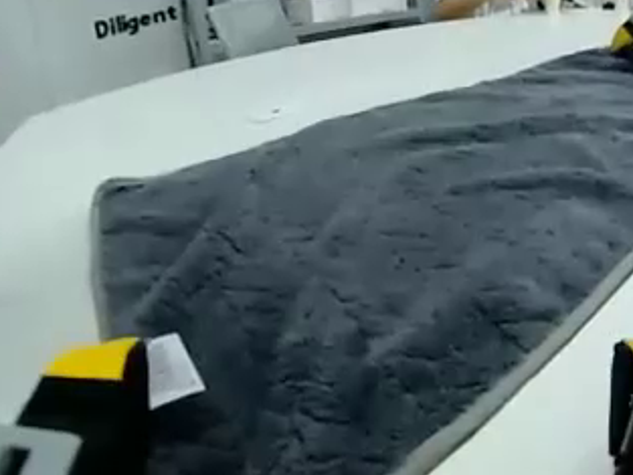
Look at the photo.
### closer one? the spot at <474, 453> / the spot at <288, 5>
The spot at <474, 453>

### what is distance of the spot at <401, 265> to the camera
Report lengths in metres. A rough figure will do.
0.22 m

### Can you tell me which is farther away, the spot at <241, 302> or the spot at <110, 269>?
The spot at <110, 269>

